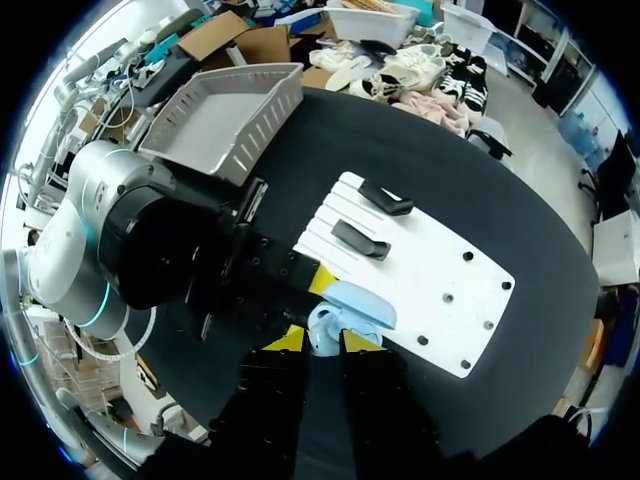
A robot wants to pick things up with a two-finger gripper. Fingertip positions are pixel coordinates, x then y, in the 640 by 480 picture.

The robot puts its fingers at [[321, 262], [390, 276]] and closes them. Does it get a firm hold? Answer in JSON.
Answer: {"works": false, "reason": "slips"}

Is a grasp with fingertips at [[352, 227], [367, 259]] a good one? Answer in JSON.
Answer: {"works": false, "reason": "too_narrow"}

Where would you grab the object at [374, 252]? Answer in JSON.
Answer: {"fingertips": [[351, 258], [368, 228]]}

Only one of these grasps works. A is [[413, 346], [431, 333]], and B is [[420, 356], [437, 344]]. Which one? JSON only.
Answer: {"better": "A", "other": "misses"}

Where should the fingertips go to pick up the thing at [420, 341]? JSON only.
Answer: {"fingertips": [[422, 327], [423, 351]]}

